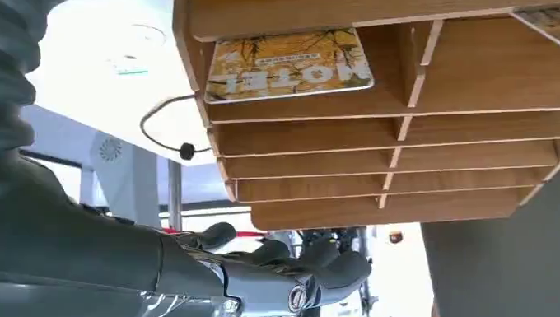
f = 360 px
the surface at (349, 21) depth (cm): 13
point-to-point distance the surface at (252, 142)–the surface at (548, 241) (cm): 25
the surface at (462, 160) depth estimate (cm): 22
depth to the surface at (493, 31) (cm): 19
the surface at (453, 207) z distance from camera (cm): 26
